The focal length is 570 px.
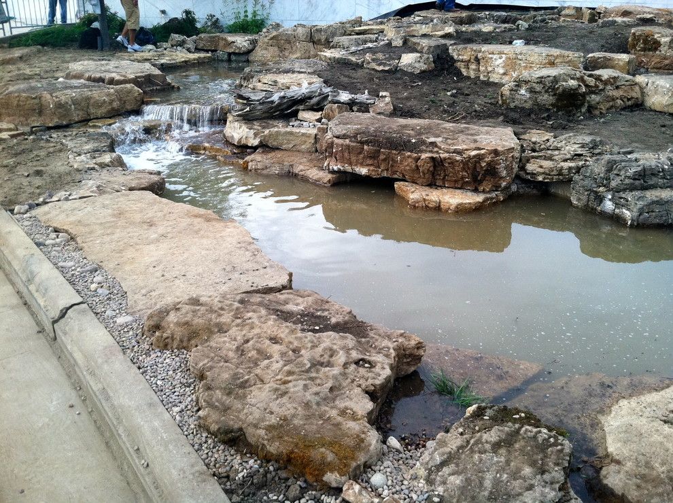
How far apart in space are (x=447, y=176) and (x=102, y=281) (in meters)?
3.54

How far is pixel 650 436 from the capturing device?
260 centimetres

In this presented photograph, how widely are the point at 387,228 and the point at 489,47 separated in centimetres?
440

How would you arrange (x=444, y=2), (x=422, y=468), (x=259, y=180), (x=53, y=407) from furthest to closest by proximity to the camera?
1. (x=444, y=2)
2. (x=259, y=180)
3. (x=53, y=407)
4. (x=422, y=468)

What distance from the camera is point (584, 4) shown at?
42.4 feet

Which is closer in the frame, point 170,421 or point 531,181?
point 170,421

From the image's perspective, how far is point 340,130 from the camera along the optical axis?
6379 millimetres

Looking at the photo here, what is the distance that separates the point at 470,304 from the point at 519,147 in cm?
253

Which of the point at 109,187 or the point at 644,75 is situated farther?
the point at 644,75

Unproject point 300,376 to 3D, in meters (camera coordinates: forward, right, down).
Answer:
(2.66, -0.17, 0.58)

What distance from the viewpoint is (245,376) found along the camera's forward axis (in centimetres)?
270

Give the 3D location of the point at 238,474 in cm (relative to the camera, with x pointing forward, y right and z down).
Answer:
(229, -39, 89)

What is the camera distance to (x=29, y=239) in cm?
428

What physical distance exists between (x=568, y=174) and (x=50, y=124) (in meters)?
6.72

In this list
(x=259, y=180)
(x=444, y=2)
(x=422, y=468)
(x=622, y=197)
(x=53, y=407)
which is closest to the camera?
(x=422, y=468)

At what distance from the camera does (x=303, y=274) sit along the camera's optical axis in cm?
448

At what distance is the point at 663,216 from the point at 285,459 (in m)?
4.43

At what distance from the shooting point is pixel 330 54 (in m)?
10.3

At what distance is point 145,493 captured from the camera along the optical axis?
239cm

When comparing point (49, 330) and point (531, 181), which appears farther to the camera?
point (531, 181)

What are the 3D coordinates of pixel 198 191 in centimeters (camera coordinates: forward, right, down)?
(632, -153, -66)

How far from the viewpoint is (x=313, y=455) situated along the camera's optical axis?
7.50 ft

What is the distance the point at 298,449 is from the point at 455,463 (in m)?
0.63
